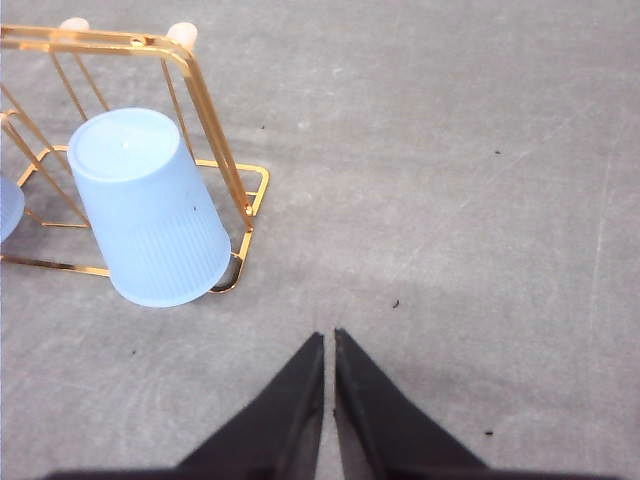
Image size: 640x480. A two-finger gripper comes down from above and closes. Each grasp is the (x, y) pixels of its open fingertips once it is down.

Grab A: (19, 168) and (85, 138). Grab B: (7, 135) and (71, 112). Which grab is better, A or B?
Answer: A

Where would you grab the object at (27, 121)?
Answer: [[43, 168], [53, 123]]

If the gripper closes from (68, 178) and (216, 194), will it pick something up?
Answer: Yes

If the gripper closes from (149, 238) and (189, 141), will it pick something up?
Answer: No

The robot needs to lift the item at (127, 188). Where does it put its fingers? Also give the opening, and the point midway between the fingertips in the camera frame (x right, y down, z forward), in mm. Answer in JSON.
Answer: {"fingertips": [[71, 207], [207, 161]], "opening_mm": 77, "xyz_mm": [-106, -31, 258]}

